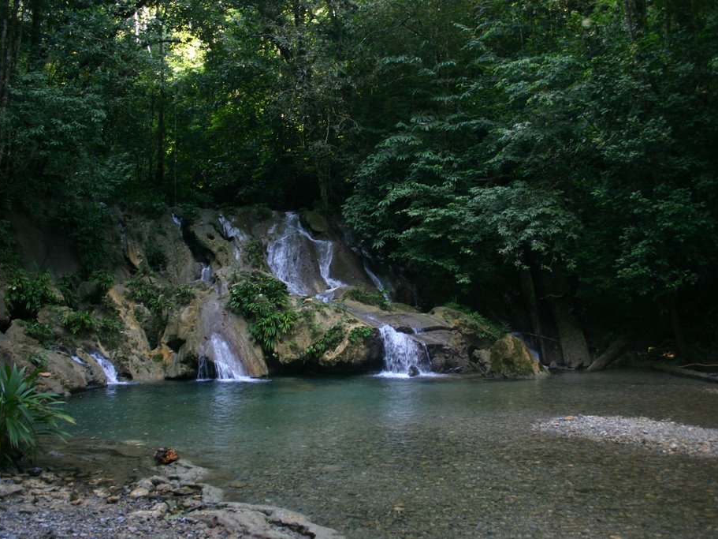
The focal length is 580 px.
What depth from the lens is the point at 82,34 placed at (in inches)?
689

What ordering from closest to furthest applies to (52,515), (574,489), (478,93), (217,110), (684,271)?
(52,515) → (574,489) → (684,271) → (478,93) → (217,110)

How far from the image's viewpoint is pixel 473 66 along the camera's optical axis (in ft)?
76.7

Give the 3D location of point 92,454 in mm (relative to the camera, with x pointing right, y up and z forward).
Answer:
(-3493, -2428, 7629)

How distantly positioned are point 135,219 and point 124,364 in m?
7.35

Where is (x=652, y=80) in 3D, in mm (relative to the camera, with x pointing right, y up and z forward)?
(8110, 5198, 16198)

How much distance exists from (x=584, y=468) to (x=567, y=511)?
58.8 inches

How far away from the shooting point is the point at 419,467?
7046 millimetres

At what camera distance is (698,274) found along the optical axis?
1770 cm

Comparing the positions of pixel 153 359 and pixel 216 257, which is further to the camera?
pixel 216 257

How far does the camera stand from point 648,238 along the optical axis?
15.6 m

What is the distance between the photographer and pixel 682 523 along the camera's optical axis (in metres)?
5.22

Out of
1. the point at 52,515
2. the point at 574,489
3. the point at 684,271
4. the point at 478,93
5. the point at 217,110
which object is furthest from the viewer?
the point at 217,110

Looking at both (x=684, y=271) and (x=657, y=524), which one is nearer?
(x=657, y=524)

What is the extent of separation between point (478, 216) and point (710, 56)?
7436mm

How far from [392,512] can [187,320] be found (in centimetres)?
1217

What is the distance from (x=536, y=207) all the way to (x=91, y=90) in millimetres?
13707

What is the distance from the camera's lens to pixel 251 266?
68.1 feet

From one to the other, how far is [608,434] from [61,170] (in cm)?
1568

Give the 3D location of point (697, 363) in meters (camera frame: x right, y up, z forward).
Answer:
(9.47, -2.62, 16.41)

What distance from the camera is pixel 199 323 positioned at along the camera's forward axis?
53.9ft

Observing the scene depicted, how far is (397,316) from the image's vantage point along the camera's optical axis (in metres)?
18.5

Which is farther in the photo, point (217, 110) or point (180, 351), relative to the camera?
point (217, 110)
